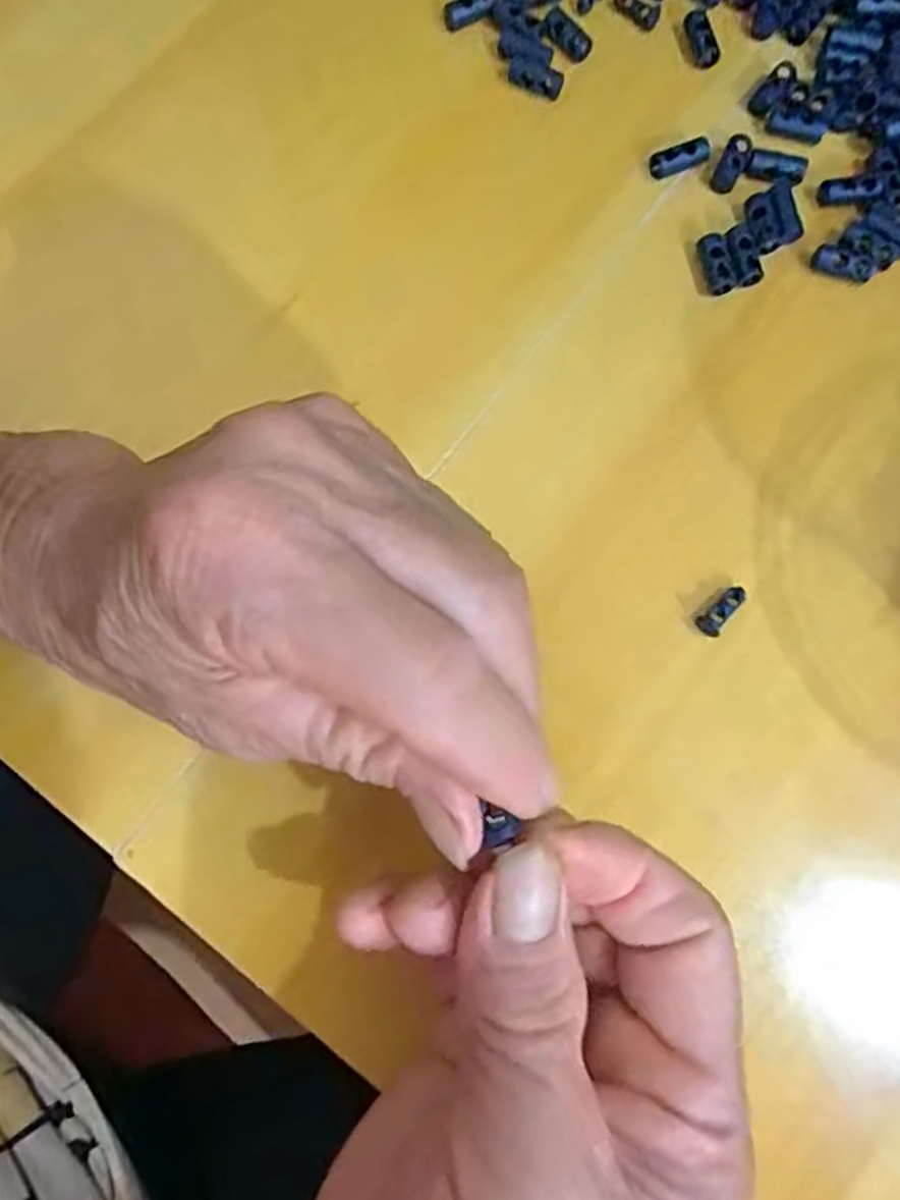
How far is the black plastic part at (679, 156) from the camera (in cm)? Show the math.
Endpoints: (647, 169), (711, 147)
Actual size ≈ 2.2 cm
Apparent size = √((711 - 647)² + (169 - 147)²) = 68 px
Focal length ≈ 780 px
Depth = focal length · actual size / apparent size = 780 · 2.2 / 68 = 25.2 cm
